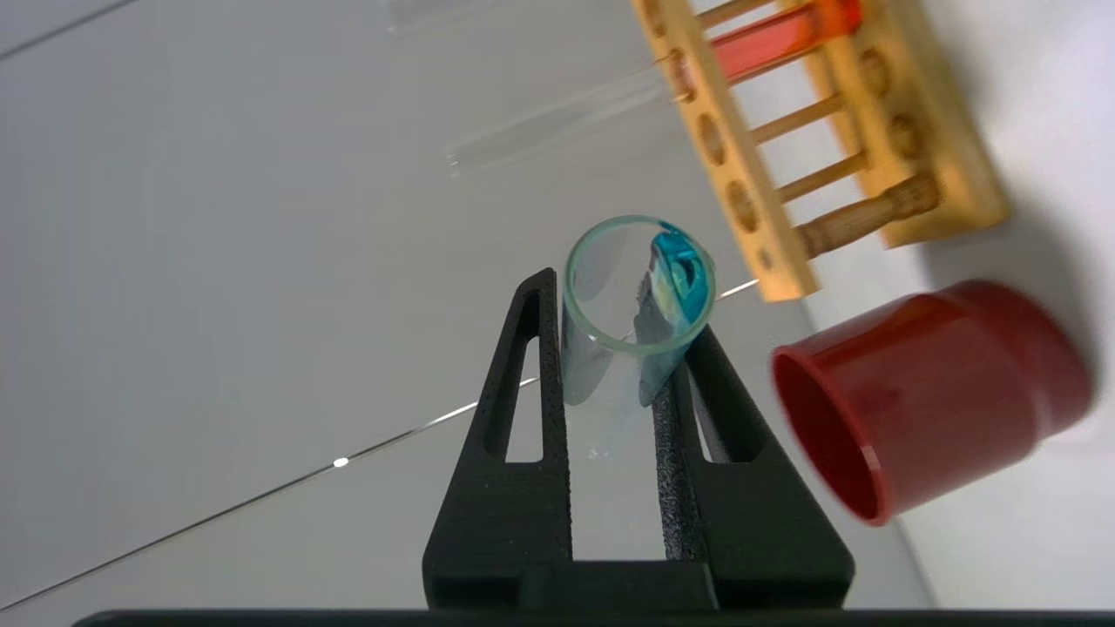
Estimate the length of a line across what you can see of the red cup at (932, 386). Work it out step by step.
Actual size ≈ 7.5 cm
Edge pixels: (893, 301), (976, 478)
Size in the image = √((976 - 893)² + (478 - 301)²) = 195 px
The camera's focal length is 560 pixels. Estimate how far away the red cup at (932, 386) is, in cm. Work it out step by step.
Distance = focal length · actual size / size in the image = 560 · 7.5 / 195 = 21.5 cm
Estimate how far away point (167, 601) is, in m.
0.452
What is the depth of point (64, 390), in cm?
45.0
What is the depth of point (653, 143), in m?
0.438
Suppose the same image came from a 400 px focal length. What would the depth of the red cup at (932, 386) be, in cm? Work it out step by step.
Distance = focal length · actual size / size in the image = 400 · 7.5 / 195 = 15.4 cm
